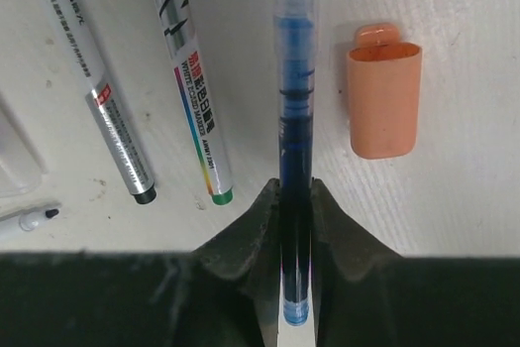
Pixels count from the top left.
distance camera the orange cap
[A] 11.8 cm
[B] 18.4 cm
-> [A]
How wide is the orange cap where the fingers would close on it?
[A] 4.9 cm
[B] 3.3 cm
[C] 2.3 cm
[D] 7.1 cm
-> [C]
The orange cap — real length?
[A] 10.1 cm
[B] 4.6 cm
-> [B]
